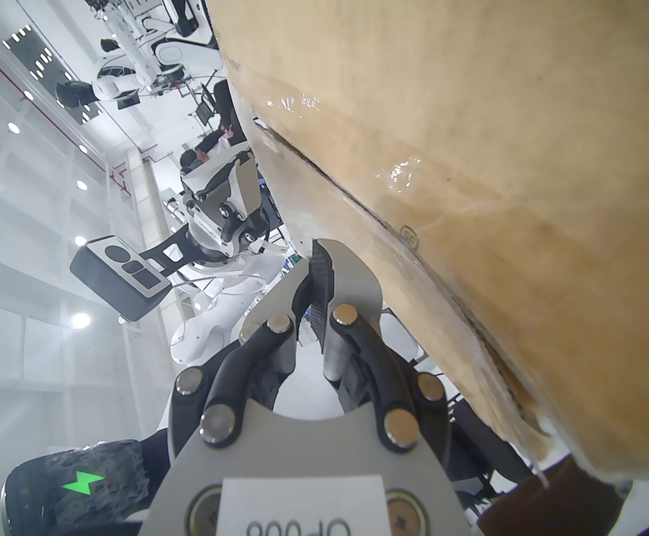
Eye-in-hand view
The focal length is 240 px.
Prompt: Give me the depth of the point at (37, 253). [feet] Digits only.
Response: 10.7

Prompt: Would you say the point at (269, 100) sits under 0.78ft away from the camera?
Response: yes

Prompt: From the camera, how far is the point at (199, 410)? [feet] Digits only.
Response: 0.2

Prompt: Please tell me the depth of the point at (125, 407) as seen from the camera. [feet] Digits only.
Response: 9.8

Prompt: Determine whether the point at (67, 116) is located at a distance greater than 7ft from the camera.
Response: yes

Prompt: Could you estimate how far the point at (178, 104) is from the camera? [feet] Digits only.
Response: 17.0

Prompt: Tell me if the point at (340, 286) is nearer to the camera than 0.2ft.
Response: no

